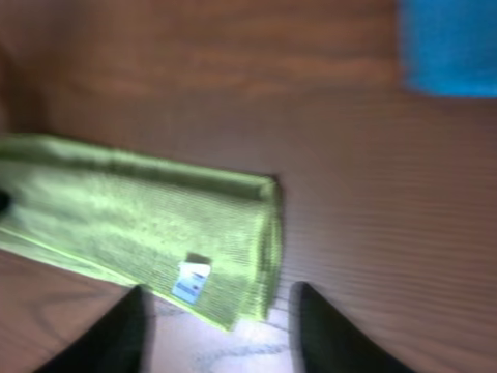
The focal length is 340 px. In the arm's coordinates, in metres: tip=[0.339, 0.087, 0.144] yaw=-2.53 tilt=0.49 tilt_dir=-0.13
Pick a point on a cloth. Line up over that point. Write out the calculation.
Cloth: pixel (118, 213)
Where the gripper would land: (300, 213)
Gap right in the image ≈ -0.152 m
Gap up in the image ≈ -0.011 m
Image right, in the arm's axes = (cos(yaw), sin(yaw)) = (cos(-2.53), sin(-2.53)) = (-0.819, -0.574)
Image up, in the arm's axes = (-sin(yaw), cos(yaw)) = (0.574, -0.819)
Move = gap right · image right + gap up · image up = -0.152 · (-0.819, -0.574) + (-0.011) · (0.574, -0.819) = (0.118, 0.096) m
Goal = tip + move = (0.339, 0.087) + (0.118, 0.096) = (0.457, 0.183) m
Distance to move = √(0.118² + 0.096²) = 0.152 m
Already lined up (within 0.02 m)? 0.152 ≥ 0.02, so no
